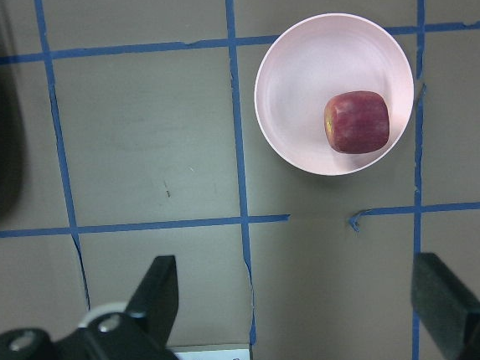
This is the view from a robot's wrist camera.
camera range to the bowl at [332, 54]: 19.4 inches
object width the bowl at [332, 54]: 7.7 inches
